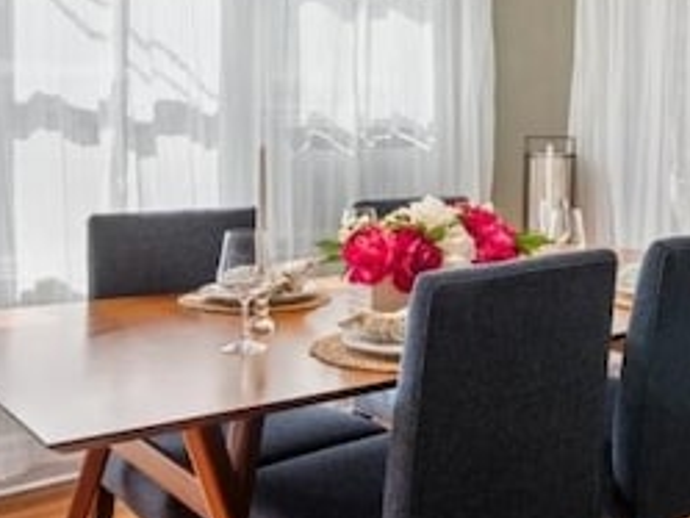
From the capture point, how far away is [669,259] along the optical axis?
1.93 m

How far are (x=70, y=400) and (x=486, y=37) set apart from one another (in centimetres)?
309

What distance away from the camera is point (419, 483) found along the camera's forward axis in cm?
159

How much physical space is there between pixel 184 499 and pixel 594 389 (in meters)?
0.77

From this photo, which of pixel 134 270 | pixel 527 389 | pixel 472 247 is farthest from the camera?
pixel 134 270

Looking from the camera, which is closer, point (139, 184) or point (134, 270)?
point (134, 270)

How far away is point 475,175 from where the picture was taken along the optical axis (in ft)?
14.1

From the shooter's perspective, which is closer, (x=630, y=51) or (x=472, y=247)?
(x=472, y=247)

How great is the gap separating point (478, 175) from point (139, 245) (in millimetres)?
1980

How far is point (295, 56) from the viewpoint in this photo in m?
3.82

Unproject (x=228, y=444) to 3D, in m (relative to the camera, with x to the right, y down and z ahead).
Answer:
(-0.20, 0.33, 1.88)

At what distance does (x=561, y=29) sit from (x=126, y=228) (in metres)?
2.54

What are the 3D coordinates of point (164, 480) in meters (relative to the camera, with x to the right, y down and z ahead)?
(-0.32, 0.41, 1.95)

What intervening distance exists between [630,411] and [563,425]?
315 millimetres

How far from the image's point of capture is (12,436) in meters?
3.40

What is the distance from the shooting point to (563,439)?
1765 mm

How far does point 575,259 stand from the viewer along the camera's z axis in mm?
1685

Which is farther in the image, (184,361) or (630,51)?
(630,51)

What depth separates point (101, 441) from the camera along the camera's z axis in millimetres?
1416

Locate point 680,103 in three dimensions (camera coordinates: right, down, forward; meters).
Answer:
(1.35, -0.63, 3.90)

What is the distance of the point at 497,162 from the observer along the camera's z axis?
4553mm

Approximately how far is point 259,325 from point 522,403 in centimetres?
70

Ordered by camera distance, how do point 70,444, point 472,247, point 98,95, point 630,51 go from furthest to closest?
point 630,51
point 98,95
point 472,247
point 70,444
